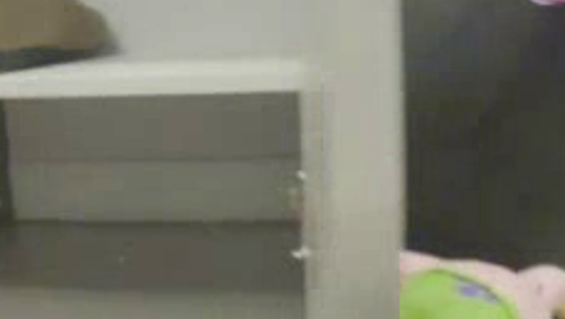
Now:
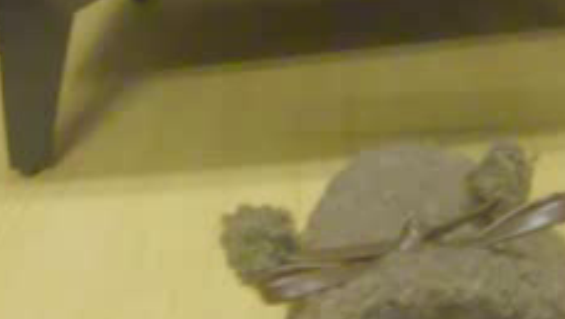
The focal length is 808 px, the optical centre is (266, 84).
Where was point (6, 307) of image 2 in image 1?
out of view
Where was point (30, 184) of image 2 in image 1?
out of view
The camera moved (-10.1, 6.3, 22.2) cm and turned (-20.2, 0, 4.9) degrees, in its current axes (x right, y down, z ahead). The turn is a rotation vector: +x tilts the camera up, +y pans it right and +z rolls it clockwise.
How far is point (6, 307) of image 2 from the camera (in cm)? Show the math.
Same point in image 1: out of view, so can't triangulate
Estimated depth ≈ 24.5 cm
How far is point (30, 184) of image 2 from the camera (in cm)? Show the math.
Same point in image 1: out of view, so can't triangulate
Estimated depth ≈ 31.7 cm
